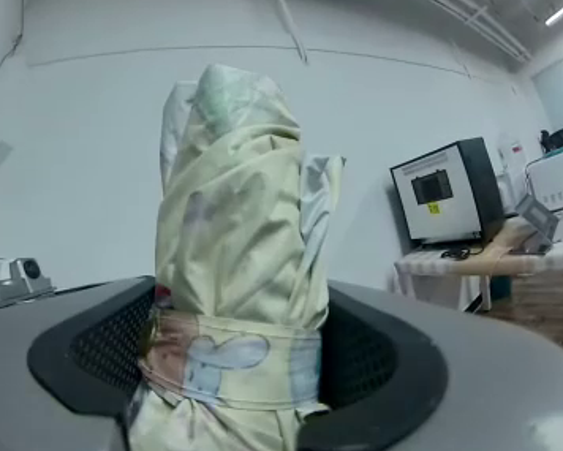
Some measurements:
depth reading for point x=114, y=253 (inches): 32.6
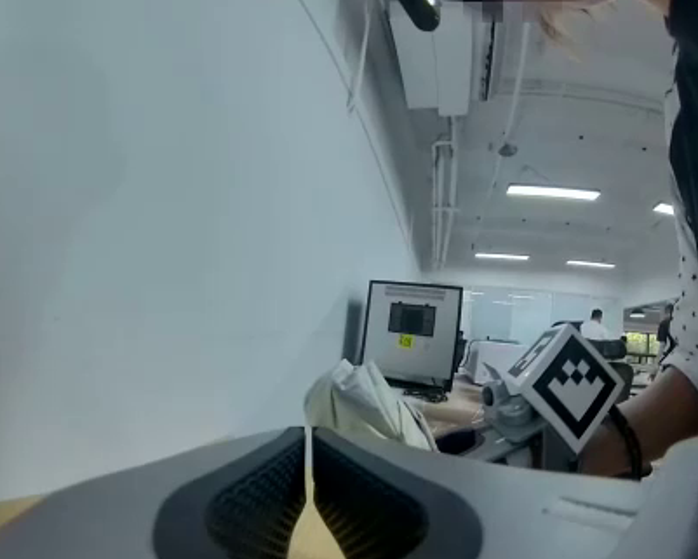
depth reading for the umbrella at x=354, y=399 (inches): 7.8
